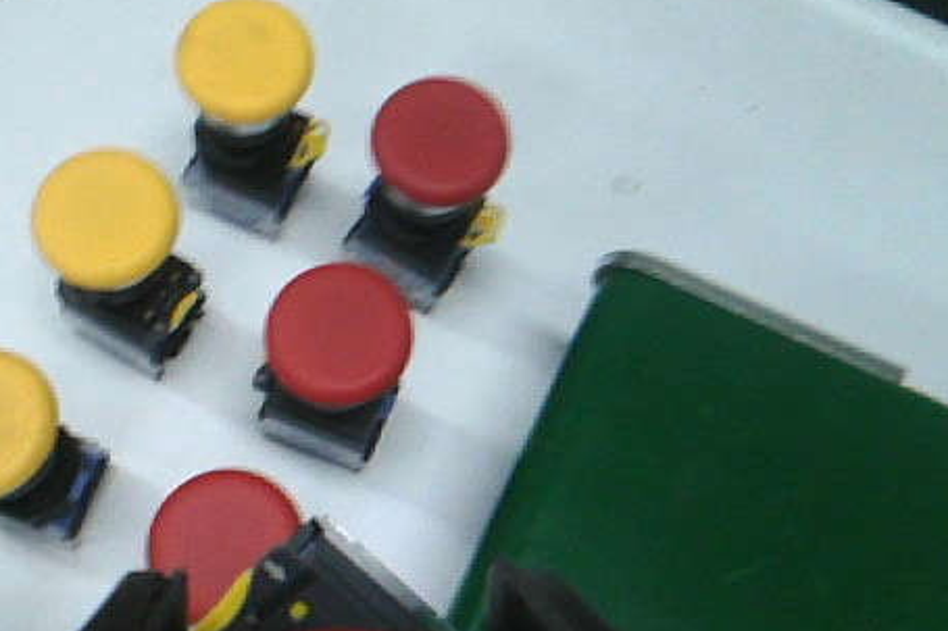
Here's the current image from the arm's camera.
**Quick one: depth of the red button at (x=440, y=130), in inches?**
~10.8 in

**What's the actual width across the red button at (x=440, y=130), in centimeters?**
~3.6 cm

